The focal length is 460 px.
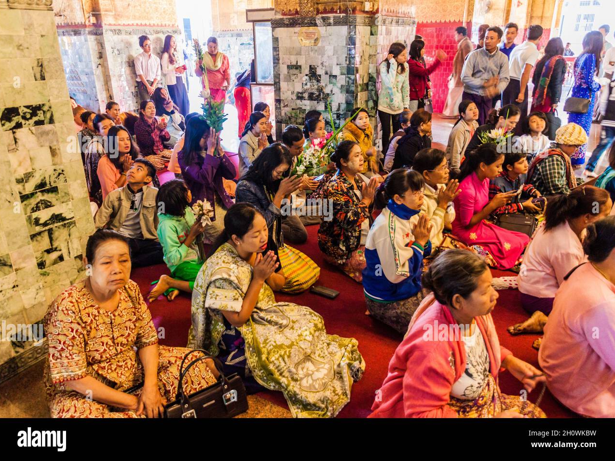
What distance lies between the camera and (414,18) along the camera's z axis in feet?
25.2

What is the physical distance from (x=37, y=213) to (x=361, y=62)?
5.00 metres

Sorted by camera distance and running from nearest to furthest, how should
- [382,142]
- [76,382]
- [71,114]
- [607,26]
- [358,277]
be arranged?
1. [76,382]
2. [71,114]
3. [358,277]
4. [382,142]
5. [607,26]

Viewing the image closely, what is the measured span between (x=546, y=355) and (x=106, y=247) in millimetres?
2377

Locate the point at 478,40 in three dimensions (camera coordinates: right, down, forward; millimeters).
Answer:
(3846, -4275, 10475)

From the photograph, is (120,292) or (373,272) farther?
(373,272)

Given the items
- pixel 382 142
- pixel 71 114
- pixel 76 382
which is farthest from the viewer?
pixel 382 142

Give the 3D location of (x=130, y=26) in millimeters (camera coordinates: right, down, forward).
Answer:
(-3471, -4017, 9135)

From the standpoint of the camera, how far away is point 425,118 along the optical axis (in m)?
5.29

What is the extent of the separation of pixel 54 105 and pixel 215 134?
215 cm

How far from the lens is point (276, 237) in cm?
389

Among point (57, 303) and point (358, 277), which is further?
point (358, 277)

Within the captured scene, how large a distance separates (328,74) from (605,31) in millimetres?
5644

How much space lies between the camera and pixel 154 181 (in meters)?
5.48

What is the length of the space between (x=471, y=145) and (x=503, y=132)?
1.64ft

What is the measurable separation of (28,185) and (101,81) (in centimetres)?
703

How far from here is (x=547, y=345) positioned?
257 cm

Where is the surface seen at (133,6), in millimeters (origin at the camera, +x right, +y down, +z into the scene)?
(-3420, -4423, 9151)

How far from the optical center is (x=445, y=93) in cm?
1106

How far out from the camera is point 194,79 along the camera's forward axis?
1486cm

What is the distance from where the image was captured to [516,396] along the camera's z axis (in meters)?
2.36

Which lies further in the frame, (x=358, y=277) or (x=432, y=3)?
(x=432, y=3)

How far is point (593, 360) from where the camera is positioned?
7.61 feet
